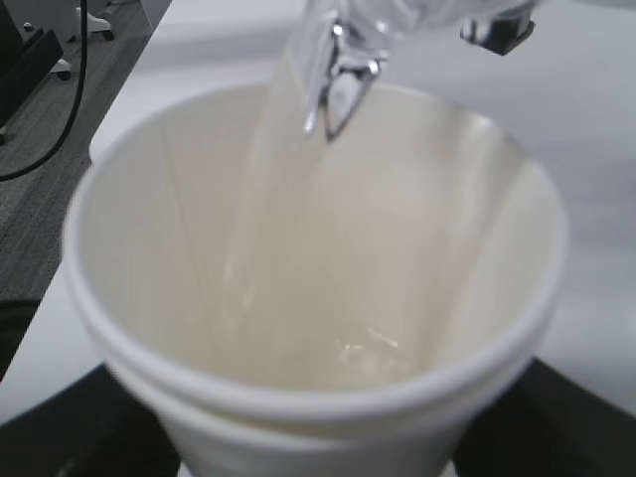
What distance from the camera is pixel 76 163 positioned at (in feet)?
5.207

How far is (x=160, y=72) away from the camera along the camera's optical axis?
42.5cm

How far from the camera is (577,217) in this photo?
238mm

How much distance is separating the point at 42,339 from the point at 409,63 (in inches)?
11.89

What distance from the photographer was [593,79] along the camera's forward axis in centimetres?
32.1

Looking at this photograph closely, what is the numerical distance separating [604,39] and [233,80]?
11.01 inches

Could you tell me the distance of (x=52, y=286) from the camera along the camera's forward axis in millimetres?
254

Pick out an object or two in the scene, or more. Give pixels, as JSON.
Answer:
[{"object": "cup", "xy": [318, 297]}]

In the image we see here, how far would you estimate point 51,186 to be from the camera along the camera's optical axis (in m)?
1.507

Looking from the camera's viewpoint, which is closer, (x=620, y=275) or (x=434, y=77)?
(x=620, y=275)

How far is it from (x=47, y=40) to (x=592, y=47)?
17.32 inches

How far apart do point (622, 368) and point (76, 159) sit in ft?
5.590

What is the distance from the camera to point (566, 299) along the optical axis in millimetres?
207

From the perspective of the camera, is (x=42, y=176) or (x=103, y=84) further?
(x=103, y=84)

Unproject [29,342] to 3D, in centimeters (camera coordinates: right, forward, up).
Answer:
(-13.6, 23.0, -5.7)

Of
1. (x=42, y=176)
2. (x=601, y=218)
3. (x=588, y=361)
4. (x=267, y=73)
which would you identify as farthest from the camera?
(x=42, y=176)

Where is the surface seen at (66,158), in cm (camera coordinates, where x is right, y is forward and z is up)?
(-83.5, 161.4, 20.4)

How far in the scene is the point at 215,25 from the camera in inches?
19.12
